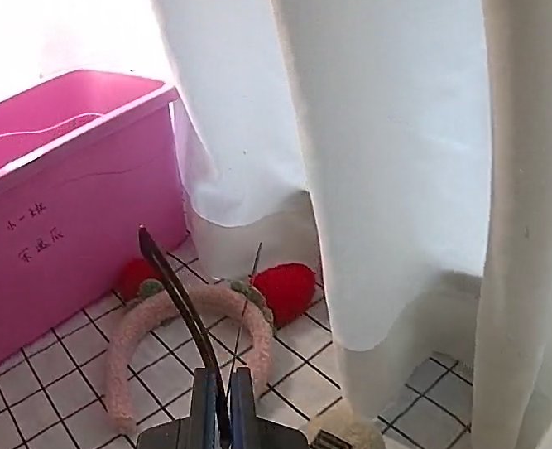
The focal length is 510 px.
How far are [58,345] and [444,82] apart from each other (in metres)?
0.416

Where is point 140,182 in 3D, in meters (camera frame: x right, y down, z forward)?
(-0.134, -0.043, 0.495)

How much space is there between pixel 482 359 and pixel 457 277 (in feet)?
0.371

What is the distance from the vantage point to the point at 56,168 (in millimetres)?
413

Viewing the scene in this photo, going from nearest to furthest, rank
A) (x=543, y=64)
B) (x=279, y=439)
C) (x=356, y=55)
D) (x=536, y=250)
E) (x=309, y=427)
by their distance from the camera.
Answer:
1. (x=279, y=439)
2. (x=543, y=64)
3. (x=536, y=250)
4. (x=356, y=55)
5. (x=309, y=427)

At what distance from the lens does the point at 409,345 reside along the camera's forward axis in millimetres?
383

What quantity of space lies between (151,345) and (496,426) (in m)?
0.313

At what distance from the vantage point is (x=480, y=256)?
0.351 m

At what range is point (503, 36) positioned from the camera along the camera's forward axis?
173mm

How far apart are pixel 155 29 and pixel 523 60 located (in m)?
0.310

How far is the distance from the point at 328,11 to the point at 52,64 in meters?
0.497

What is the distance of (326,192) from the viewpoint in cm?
28.9

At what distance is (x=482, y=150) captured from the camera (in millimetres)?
314

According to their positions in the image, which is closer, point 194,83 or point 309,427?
point 309,427

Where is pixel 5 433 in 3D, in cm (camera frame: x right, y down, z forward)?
(-23.6, 18.2, 37.5)

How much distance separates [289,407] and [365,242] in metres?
0.160

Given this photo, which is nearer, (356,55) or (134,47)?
(356,55)

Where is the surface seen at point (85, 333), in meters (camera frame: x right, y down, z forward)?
(-0.190, 0.108, 0.476)

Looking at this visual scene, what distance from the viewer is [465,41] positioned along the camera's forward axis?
285 millimetres

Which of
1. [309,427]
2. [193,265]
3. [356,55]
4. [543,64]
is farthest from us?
[193,265]

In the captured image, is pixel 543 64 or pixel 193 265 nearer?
pixel 543 64

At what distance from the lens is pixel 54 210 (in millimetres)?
427

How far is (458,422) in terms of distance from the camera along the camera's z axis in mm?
352
